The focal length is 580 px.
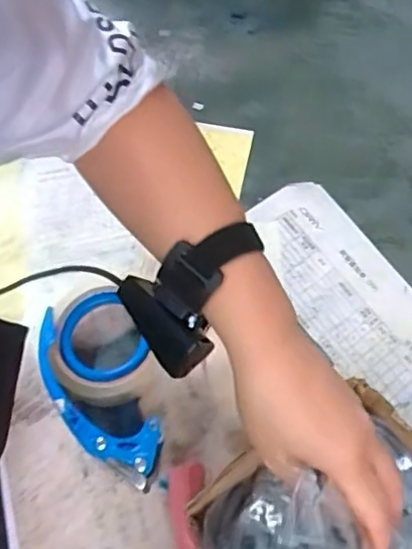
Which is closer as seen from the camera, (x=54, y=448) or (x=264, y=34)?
(x=54, y=448)

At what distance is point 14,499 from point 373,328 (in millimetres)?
324

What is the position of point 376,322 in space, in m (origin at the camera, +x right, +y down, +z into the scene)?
(0.156, 0.043, 0.532)

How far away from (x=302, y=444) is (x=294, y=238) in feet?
0.854

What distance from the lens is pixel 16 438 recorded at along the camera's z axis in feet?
1.687

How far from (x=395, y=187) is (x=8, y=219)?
1.271 feet

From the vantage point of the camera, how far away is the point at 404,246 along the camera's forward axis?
0.556 meters

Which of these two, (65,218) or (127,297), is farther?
(65,218)

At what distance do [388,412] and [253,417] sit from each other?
0.122 meters

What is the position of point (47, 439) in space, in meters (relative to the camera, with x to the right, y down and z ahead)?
(-0.126, 0.129, 0.512)

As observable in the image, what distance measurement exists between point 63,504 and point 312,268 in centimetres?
28.3

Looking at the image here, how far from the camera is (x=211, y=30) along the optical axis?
67.4 centimetres

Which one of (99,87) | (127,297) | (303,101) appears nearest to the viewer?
(99,87)

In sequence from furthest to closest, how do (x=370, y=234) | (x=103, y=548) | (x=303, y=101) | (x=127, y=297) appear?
(x=303, y=101), (x=370, y=234), (x=103, y=548), (x=127, y=297)

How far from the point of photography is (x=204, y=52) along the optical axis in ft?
2.167

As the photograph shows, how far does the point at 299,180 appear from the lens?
58.7 centimetres

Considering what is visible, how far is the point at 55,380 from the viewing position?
1.558 ft

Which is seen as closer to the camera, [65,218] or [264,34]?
[65,218]

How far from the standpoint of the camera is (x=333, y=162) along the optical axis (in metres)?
0.592

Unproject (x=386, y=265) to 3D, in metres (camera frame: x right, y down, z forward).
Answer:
(0.173, -0.009, 0.549)

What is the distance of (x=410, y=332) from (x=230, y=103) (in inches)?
12.13

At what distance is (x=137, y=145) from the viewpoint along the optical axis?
1.140 ft

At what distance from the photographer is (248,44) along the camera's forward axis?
65.9 centimetres
